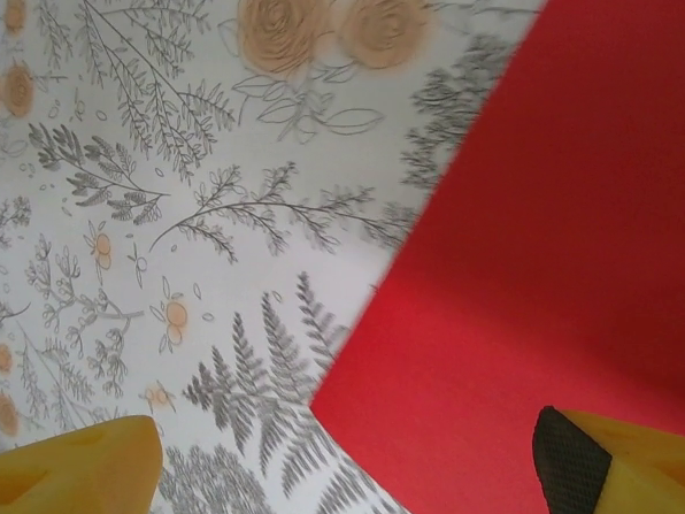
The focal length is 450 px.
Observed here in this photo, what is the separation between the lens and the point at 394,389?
5.95 inches

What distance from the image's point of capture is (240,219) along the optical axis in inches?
6.98

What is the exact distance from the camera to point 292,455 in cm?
17.7

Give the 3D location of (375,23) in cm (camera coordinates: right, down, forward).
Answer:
(1.0, -7.4, 14.3)

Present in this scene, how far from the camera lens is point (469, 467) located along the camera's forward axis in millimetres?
141

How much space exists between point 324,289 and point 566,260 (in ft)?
0.260

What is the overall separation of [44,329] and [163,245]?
4.63 inches

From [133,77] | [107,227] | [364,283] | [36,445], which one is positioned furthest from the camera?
[107,227]

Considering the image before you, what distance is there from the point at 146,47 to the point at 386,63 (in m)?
0.114

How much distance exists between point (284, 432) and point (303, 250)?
74 millimetres

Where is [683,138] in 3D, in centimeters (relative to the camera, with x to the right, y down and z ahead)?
(8.1, -2.8, 10.6)

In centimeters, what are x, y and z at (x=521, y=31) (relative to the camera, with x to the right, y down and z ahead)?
(4.9, -6.2, 12.3)

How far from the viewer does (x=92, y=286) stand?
229mm

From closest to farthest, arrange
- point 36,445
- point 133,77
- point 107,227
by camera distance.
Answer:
point 36,445
point 133,77
point 107,227

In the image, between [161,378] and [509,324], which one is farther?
[161,378]

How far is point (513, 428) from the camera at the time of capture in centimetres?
13.2

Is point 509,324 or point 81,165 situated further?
point 81,165

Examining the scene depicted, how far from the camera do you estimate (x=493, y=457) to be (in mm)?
136

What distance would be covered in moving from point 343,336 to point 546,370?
6.7 cm

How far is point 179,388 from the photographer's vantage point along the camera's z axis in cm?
20.5

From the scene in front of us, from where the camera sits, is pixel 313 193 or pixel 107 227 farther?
pixel 107 227

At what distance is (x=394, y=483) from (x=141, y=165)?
0.554ft

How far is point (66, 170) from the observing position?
0.230 m
